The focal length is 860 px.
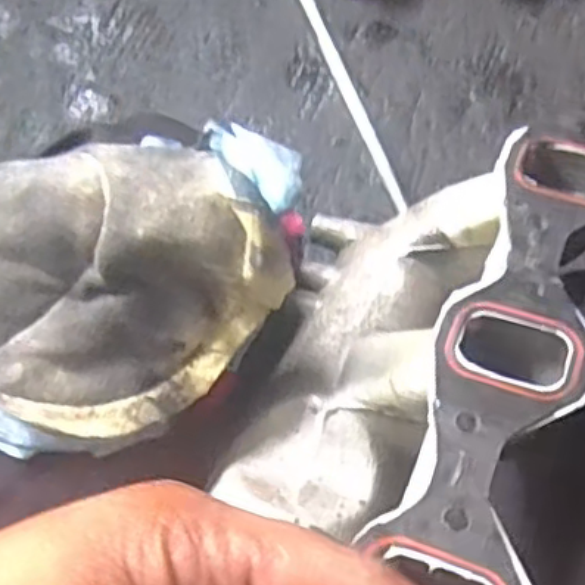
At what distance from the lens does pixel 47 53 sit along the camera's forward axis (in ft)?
3.121

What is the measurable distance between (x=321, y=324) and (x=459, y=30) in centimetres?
68.3

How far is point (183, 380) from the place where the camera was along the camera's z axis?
1.146 ft

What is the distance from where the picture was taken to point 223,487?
355 millimetres

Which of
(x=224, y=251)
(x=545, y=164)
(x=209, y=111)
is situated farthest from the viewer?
(x=209, y=111)

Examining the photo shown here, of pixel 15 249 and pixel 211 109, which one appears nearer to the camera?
pixel 15 249

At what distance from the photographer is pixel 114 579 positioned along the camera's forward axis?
0.547 feet

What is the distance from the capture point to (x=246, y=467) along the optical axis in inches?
14.22

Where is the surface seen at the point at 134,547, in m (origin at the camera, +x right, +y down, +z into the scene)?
(-0.032, 0.051, 0.173)

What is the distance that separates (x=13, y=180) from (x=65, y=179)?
26 mm

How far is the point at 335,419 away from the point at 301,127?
1.977 feet

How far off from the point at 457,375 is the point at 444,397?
0.011 metres

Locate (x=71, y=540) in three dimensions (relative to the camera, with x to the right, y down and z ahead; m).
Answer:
(-0.044, 0.049, 0.170)

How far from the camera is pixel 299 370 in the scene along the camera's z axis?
39.2 centimetres

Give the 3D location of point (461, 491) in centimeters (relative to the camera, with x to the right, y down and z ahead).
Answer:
(5.8, 6.8, 29.6)

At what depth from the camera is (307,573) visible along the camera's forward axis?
177 millimetres

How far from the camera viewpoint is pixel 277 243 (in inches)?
12.40

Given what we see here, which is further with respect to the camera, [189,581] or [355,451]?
[355,451]

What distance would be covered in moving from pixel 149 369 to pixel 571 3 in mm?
846

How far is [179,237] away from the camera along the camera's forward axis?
0.317 metres

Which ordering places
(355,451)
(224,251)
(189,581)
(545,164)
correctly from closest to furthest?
(189,581)
(224,251)
(355,451)
(545,164)

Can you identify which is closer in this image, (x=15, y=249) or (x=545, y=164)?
(x=15, y=249)
